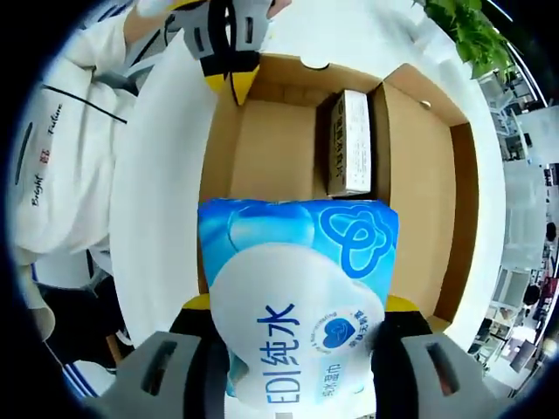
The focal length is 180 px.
Could you work out the distance between the spot at column 369, row 332 and the spot at column 169, row 256?
a) 11.9cm
b) 24.2cm
b

Of the spot at column 292, row 221 and the spot at column 162, row 182, which is a longer way from the camera?
a) the spot at column 292, row 221
b) the spot at column 162, row 182
b

How much distance separates the camera from the spot at column 369, row 332?
a) 6.5cm
b) 9.6cm
a

